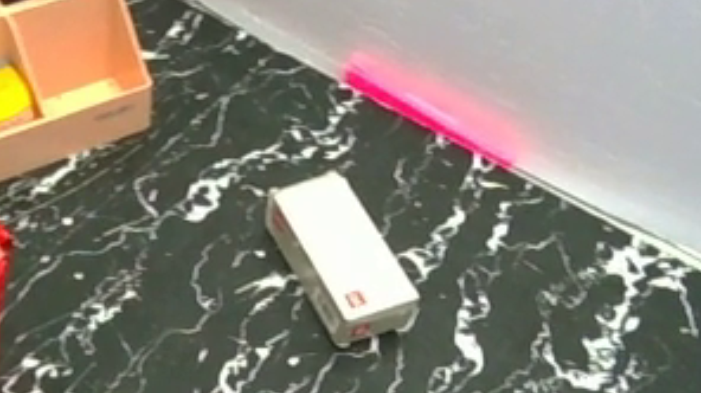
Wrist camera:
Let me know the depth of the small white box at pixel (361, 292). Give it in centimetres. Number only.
59.9
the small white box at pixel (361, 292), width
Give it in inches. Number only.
2.4
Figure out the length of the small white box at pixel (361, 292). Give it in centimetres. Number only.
11.9
